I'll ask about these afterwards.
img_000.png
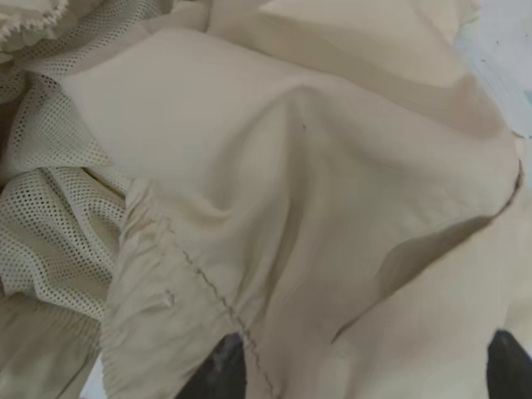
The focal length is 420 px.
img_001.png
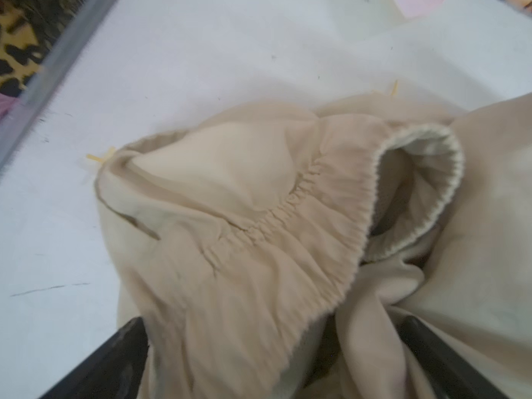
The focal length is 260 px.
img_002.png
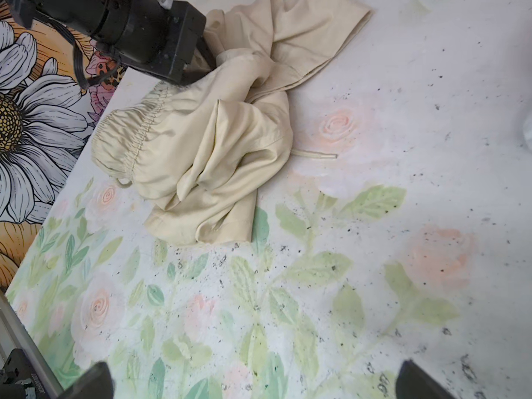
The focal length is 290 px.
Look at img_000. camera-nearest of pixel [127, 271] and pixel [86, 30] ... pixel [127, 271]
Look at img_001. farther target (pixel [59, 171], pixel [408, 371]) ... pixel [59, 171]
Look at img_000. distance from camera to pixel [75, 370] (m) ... 0.19
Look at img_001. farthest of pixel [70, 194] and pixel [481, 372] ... pixel [70, 194]
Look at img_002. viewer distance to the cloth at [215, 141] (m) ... 0.26
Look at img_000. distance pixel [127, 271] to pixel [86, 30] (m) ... 0.09
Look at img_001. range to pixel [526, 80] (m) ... 0.19
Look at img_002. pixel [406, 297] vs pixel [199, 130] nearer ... pixel [406, 297]
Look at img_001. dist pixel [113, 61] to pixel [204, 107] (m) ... 0.07
